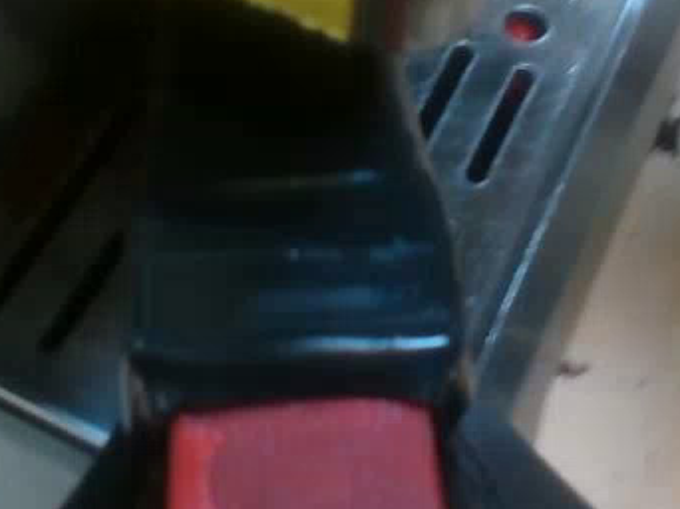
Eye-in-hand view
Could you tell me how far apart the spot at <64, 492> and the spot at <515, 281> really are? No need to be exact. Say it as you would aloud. eighteen centimetres
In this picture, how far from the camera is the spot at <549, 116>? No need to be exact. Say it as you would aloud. twenty-nine centimetres
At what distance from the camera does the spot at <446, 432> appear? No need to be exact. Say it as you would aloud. ten centimetres
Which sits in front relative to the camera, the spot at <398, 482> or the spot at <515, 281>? the spot at <398, 482>
